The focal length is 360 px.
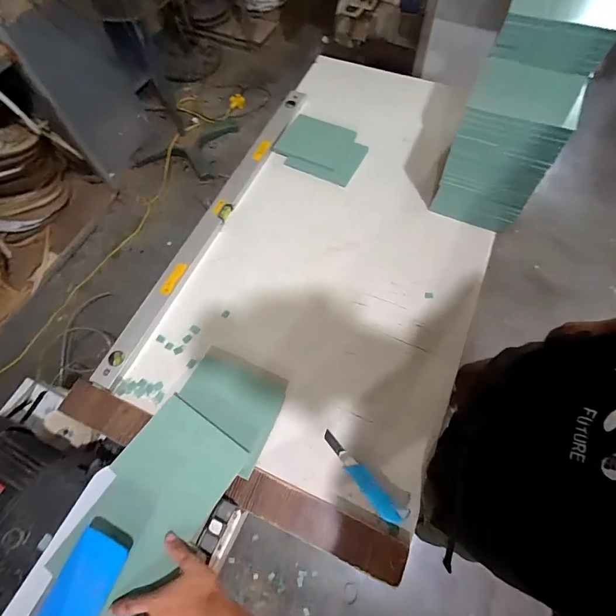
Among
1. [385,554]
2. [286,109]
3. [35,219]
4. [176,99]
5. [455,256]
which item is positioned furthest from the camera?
[176,99]

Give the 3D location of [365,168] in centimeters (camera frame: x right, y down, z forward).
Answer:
(15.9, -38.6, 98.2)

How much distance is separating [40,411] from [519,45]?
143.3 centimetres

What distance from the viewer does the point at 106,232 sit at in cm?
185.2

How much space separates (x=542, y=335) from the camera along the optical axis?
1.845 metres

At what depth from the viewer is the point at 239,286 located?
84.1 centimetres

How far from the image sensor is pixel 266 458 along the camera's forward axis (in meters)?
0.686

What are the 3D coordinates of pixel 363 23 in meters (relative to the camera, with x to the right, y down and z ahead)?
(0.355, -1.814, 2.268)

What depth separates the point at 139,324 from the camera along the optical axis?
0.817 m

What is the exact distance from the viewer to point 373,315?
818 mm

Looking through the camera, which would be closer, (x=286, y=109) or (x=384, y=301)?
(x=384, y=301)

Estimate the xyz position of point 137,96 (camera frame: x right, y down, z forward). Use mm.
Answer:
(-1052, -1303, 2192)

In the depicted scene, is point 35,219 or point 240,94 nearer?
point 35,219

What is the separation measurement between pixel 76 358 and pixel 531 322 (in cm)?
226.1

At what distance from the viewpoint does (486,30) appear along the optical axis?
1.616 metres

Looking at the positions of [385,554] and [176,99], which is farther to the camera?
[176,99]

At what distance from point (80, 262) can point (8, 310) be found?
0.384 m

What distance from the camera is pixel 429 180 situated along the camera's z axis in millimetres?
973

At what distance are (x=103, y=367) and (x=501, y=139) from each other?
938 mm

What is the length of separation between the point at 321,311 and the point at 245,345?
0.189m

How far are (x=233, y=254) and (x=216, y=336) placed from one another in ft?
0.686

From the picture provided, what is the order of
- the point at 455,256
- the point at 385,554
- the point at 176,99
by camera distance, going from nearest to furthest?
the point at 385,554 → the point at 455,256 → the point at 176,99

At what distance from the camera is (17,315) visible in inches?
69.71
